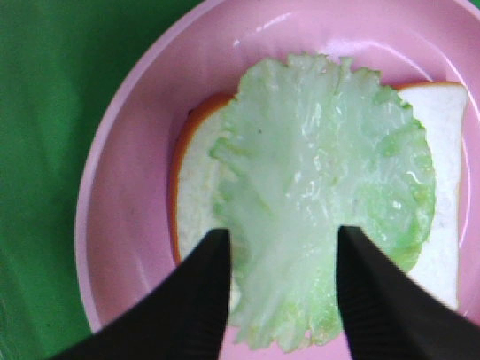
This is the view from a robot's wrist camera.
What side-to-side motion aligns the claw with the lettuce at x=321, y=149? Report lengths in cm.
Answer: Right by 1.7 cm.
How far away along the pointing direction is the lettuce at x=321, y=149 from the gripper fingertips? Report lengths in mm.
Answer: Approx. 56 mm.
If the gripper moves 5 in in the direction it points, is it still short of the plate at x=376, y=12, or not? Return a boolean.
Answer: False
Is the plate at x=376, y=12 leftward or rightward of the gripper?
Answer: Right.
